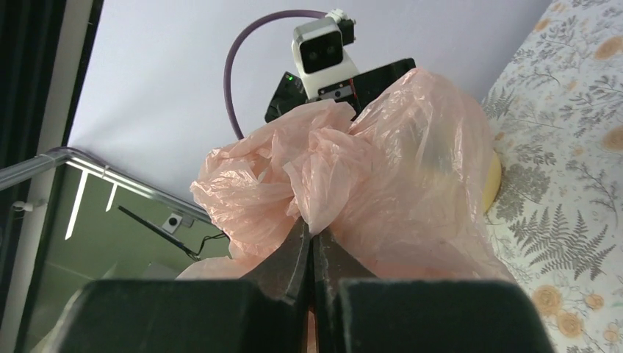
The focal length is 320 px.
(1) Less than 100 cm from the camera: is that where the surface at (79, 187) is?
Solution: No.
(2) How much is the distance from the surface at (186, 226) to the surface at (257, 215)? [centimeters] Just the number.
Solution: 87.6
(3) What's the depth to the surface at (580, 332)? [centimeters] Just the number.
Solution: 36.0
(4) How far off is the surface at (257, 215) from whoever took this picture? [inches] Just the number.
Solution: 5.7
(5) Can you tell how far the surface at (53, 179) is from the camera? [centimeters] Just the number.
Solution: 286.9
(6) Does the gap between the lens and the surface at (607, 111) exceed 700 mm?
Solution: No.
